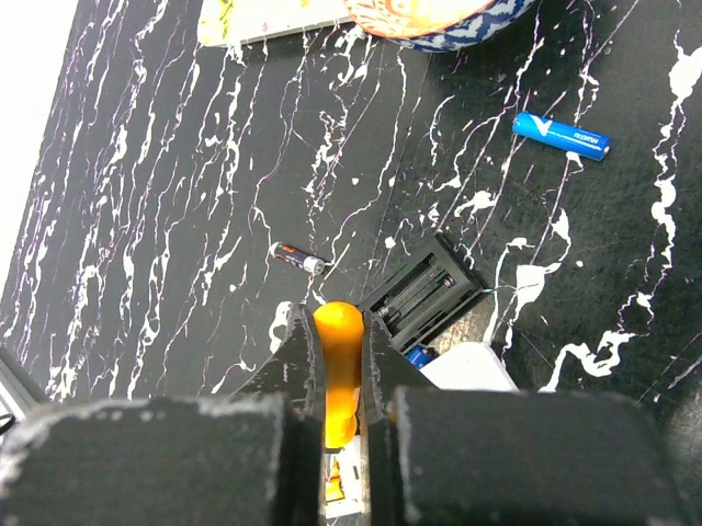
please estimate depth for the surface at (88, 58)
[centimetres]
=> Approx. 54.1 cm
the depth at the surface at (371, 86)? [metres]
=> Approx. 0.271 m
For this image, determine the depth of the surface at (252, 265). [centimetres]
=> Approx. 31.0 cm
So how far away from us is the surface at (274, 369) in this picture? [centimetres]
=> Approx. 9.7 cm
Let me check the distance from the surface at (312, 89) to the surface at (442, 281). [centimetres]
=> Approx. 17.2 cm
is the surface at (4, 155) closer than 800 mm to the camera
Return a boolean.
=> True
